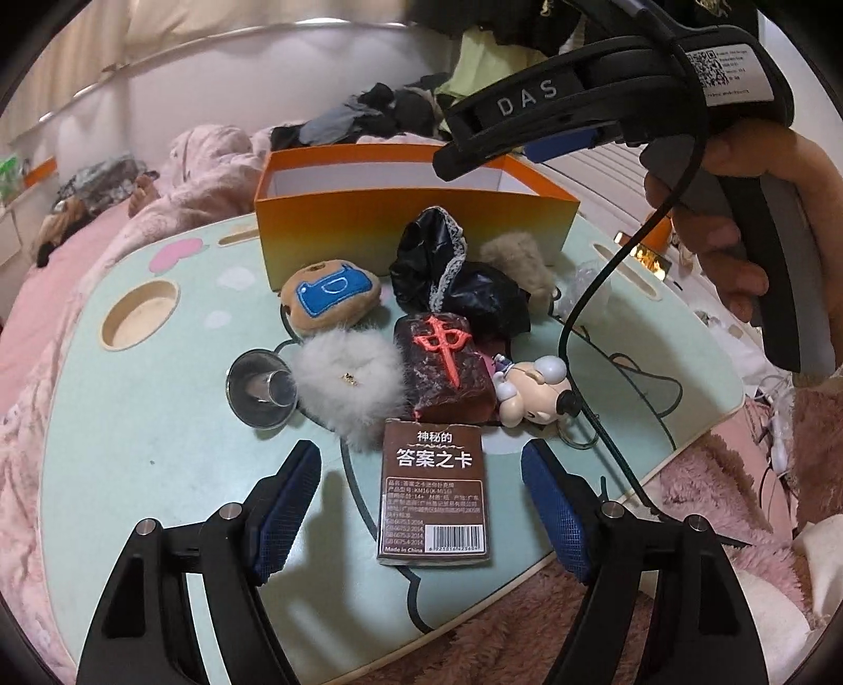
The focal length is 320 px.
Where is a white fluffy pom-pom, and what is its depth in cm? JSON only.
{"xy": [346, 374], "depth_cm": 13.2}
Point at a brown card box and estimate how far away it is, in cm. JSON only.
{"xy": [431, 521], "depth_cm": 10.4}
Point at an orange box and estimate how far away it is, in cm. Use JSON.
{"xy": [332, 201], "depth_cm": 16.2}
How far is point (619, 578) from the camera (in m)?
0.046
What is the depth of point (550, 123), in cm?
7.9
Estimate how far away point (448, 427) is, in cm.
12.9
